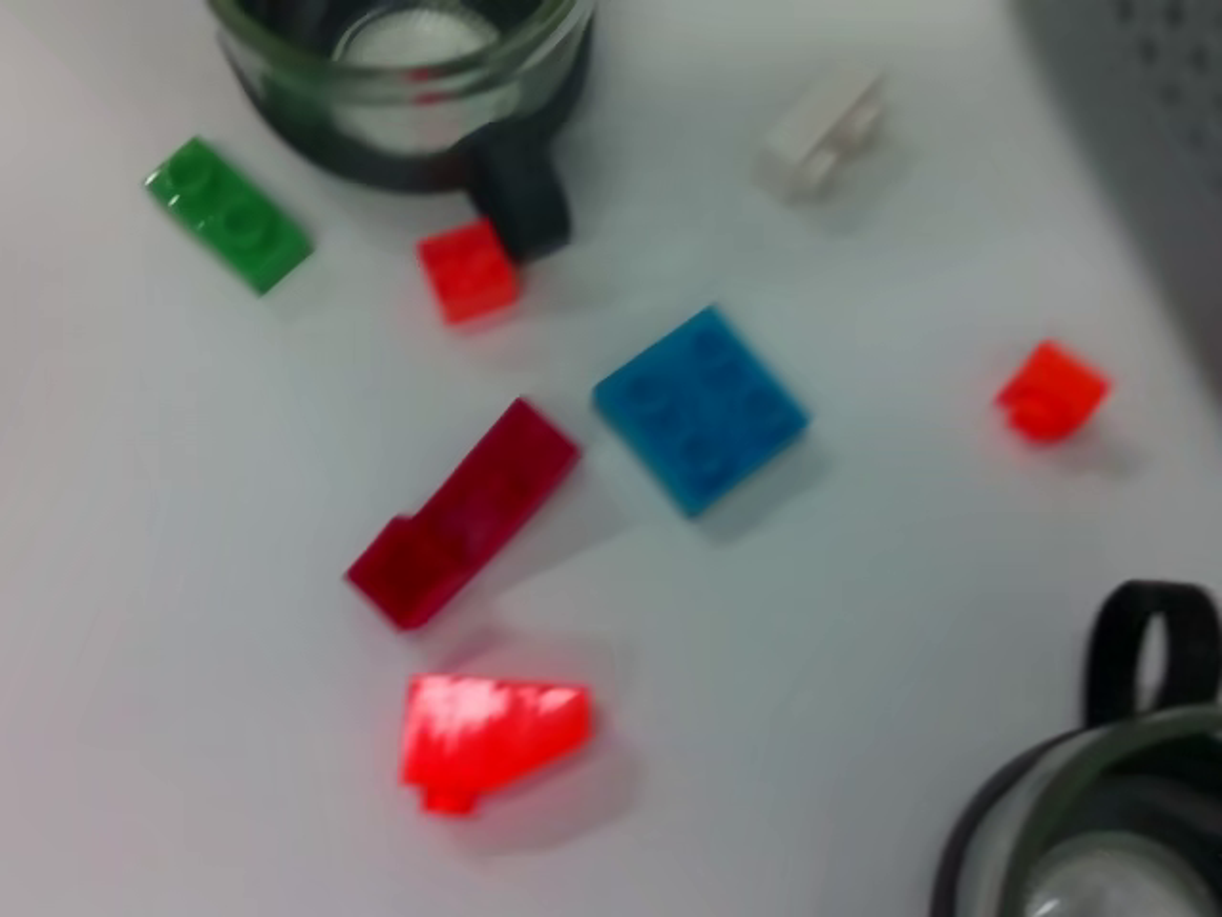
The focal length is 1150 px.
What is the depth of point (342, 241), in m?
0.249
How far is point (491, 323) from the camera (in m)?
0.244
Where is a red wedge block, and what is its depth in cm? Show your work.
Location: (493, 734)
Endpoints: (404, 740), (568, 754)
Size in pixels = sqrt((568 - 404)**2 + (754 - 740)**2) = 165 px
True size ~ 2.9 cm
Distance from the camera = focal length * true size / size in pixels = 1150 * 2.9 / 165 = 20.2 cm
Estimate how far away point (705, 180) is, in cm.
25.9
